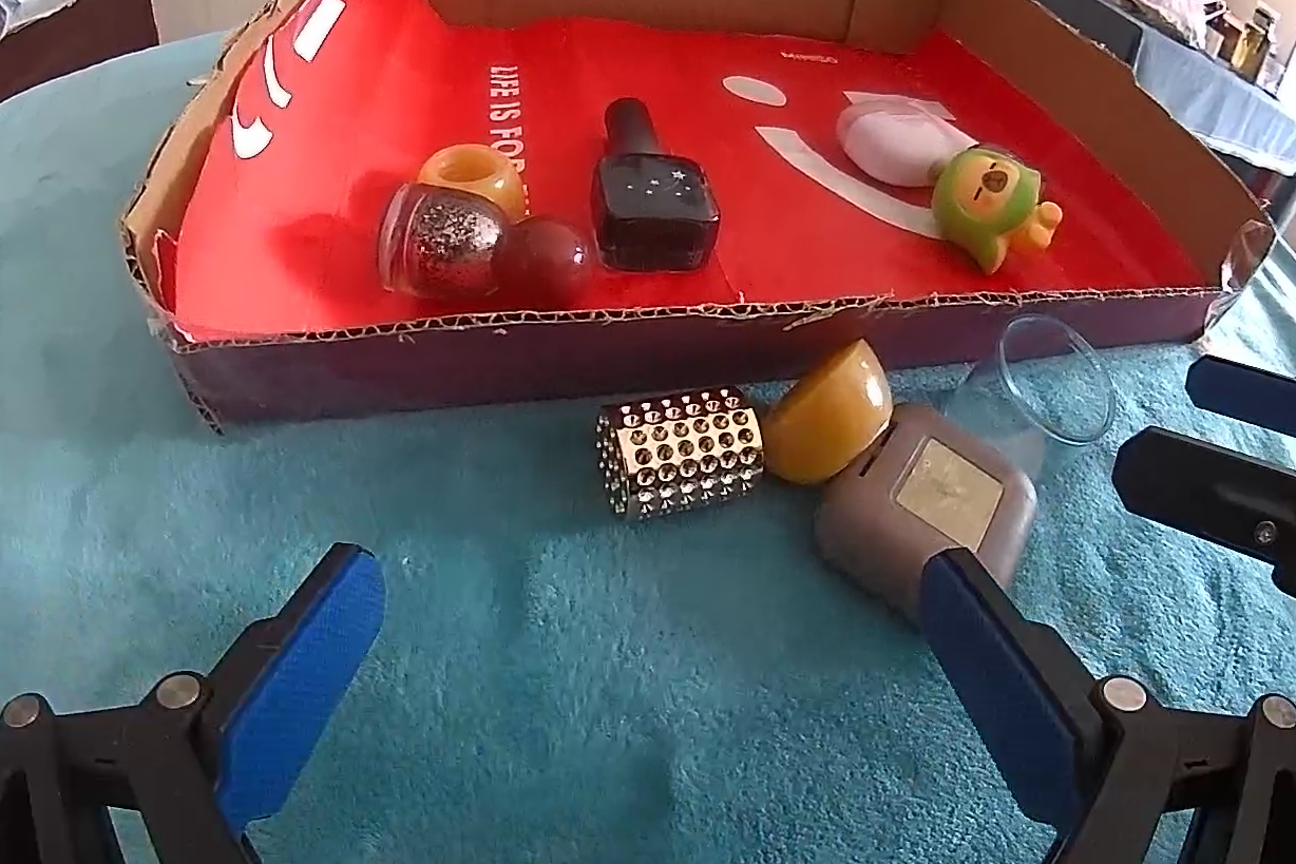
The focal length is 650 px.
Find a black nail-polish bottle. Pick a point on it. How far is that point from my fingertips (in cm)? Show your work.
Where the fingertips would meet: pixel (645, 536), depth ≈ 13.1 cm
Black nail-polish bottle: pixel (652, 200), depth ≈ 18.0 cm
Forward = object depth - fingertip depth = 18.0 - 13.1 = 4.9 cm
Right of the fingertips ≈ 0.2 cm
Down from the fingertips ≈ -8.1 cm
Distance = √(forward² + right² + down²) = √(4.9² + 0.2² + (-8.1)²) = 9.5 cm
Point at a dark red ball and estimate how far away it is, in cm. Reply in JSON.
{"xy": [542, 257], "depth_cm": 16.3}
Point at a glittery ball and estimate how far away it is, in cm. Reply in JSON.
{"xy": [441, 241], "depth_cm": 15.7}
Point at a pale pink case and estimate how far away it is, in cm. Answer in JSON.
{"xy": [882, 139], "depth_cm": 23.3}
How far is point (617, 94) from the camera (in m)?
0.264
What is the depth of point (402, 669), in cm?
11.1
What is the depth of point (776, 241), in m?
0.207
